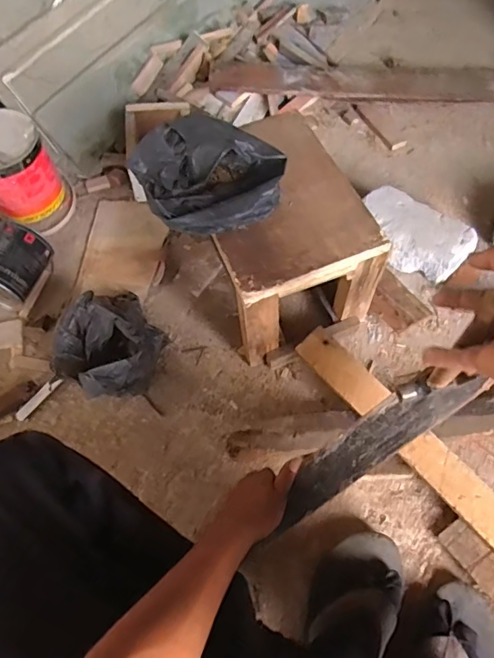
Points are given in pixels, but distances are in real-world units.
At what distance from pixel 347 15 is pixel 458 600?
4.481 feet

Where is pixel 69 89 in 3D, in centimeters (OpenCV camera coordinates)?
(-37.8, -51.0, 104.3)

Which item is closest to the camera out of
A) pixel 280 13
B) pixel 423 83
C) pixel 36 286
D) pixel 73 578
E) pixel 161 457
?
pixel 73 578

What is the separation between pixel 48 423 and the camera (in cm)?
79.8

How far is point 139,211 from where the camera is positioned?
39.89 inches

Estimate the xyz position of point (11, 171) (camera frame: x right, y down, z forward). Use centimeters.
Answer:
(-43.6, -29.3, 90.7)

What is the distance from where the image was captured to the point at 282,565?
27.17 inches

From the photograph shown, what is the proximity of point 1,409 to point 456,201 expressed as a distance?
0.943 m

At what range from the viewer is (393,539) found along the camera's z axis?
0.698 metres

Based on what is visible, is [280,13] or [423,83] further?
[280,13]

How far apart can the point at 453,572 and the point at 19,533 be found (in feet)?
1.825

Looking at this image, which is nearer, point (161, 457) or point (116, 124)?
point (161, 457)

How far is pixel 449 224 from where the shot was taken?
0.874 metres

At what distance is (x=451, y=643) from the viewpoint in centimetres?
59.1

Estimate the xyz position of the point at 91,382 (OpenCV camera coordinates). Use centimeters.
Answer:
(-21.4, 7.4, 67.5)

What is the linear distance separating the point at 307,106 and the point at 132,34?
436 millimetres

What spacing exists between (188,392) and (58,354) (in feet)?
0.696

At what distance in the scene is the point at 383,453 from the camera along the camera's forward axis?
599 mm

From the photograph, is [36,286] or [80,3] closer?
[36,286]

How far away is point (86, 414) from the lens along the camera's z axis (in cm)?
80.4

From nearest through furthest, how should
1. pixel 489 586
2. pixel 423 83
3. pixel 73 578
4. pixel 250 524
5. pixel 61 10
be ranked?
pixel 73 578 < pixel 250 524 < pixel 489 586 < pixel 61 10 < pixel 423 83

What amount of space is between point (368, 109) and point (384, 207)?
34.4 centimetres

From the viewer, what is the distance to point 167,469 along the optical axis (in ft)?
2.486
